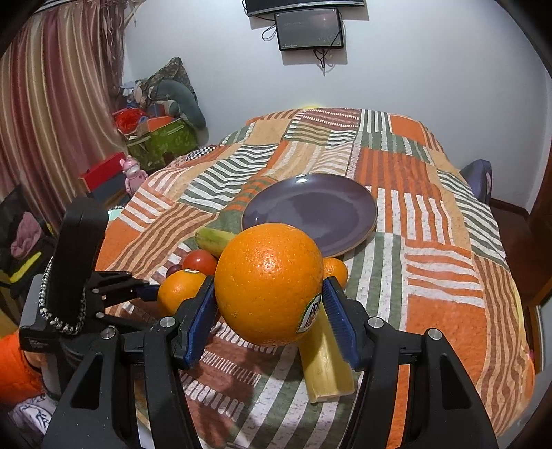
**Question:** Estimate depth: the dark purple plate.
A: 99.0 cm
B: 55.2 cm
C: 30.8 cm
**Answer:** C

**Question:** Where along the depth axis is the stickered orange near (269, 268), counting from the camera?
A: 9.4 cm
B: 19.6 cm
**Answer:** A

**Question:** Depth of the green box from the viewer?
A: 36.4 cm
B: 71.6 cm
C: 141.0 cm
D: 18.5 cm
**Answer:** C

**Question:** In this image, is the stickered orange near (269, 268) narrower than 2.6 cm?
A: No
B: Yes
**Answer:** A

